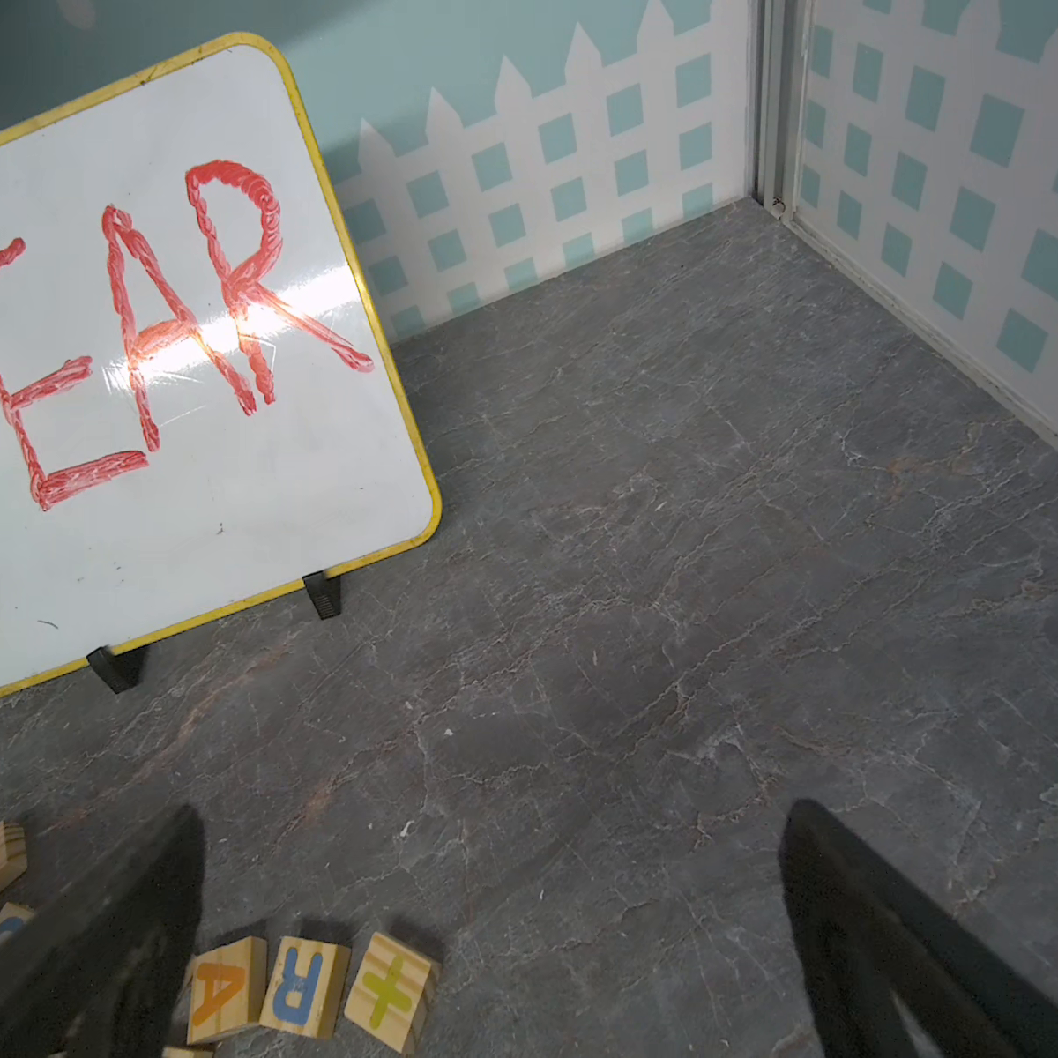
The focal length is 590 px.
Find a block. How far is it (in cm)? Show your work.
Location: (309, 972)
Edge pixels: (269, 980), (341, 994)
Size in the image = √((341 − 269)² + (994 − 980)²) = 73 px
Physical size ≈ 3.3 cm
Distance = focal length × physical size ÷ size in the image = 590 × 3.3 ÷ 73 = 26.7 cm
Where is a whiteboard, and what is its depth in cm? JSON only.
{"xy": [181, 487], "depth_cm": 37.0}
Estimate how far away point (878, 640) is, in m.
0.286
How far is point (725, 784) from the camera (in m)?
0.269
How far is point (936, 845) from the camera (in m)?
0.235
